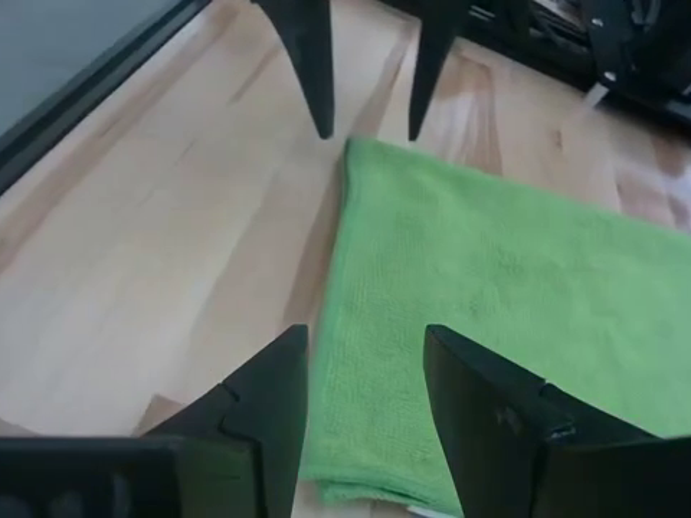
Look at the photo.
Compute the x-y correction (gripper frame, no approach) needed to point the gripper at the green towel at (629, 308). right: 0.170 m, down: 0.066 m
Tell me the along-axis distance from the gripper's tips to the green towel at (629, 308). about 0.149 m
